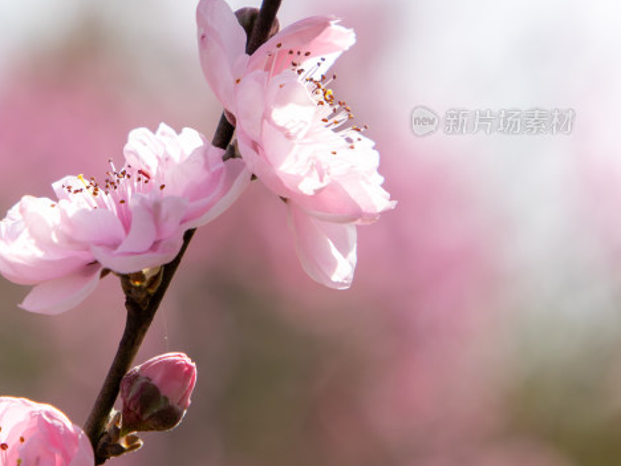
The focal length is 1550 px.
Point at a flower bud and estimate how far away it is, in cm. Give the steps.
Pixel: (157, 392)
Endpoints: (122, 430), (189, 359)
Apparent size = √((189 - 122)² + (430 - 359)²) = 98 px
Physical size ≈ 1.2 cm
Distance = focal length · physical size / apparent size = 1550 · 1.2 / 98 = 19.0 cm
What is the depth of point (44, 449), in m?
0.191
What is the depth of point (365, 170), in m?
0.202
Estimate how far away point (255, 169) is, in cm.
19.1
